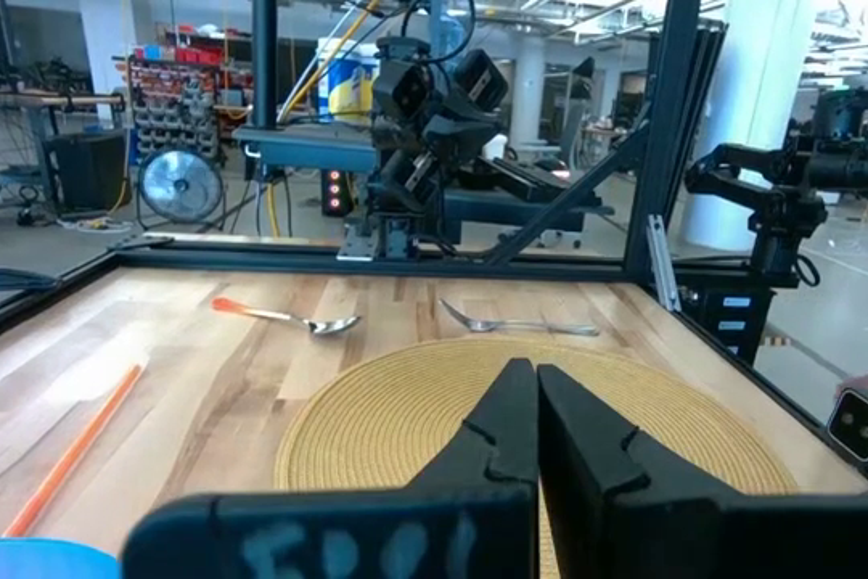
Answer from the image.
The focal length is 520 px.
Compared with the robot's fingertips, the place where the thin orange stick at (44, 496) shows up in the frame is lower.
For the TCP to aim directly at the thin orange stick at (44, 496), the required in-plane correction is 23.1 cm to the left and 12.4 cm down.
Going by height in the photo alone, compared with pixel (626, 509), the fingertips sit higher.
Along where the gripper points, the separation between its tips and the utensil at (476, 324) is 32.1 cm.
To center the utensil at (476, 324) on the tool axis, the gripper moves 2.6 cm to the left and 12.4 cm down.
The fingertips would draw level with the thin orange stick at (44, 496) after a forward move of 10.6 cm.
